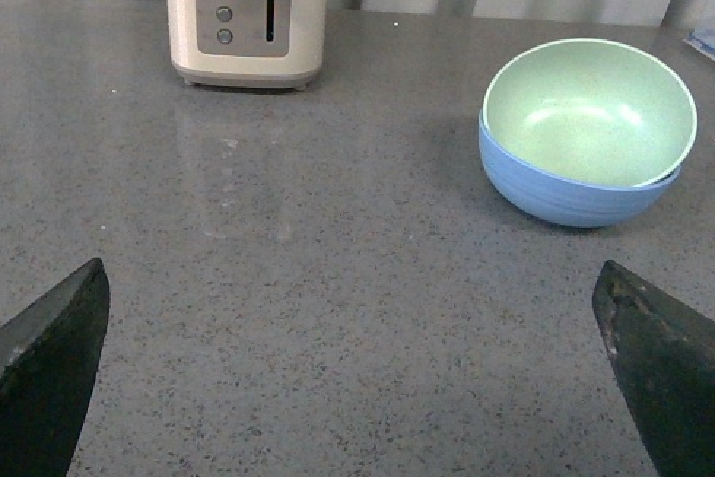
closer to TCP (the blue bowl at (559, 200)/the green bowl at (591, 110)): the blue bowl
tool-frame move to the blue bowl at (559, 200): right by 16.2 cm / down by 13.7 cm / forward by 22.7 cm
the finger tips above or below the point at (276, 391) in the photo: above
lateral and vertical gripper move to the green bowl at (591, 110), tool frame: right by 22.4 cm / down by 12.2 cm
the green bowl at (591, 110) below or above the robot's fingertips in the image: above
